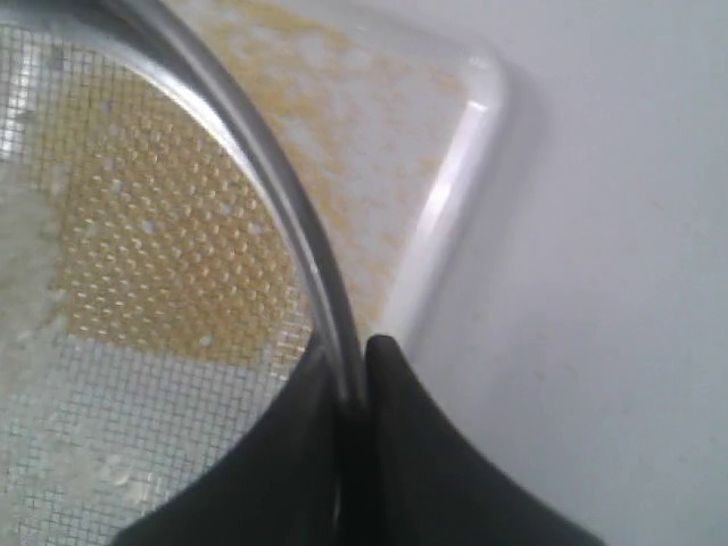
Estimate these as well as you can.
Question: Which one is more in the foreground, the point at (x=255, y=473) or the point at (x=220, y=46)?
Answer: the point at (x=255, y=473)

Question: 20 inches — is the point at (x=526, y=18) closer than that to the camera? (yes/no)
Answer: yes

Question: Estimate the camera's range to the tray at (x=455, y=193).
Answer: 10.3 inches

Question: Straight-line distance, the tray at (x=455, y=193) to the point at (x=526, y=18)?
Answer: 3.4 inches

